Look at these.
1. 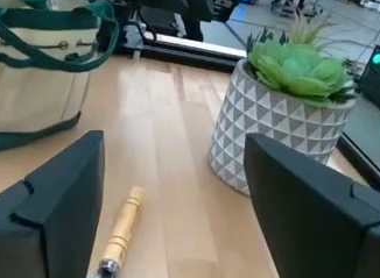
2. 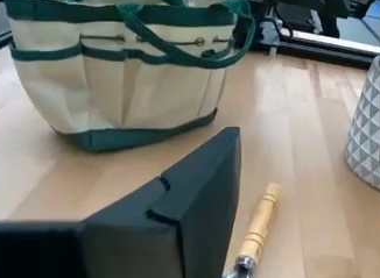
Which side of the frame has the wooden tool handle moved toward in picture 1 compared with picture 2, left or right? left
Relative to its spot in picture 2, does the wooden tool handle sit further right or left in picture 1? left
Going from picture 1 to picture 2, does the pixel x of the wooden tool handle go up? yes
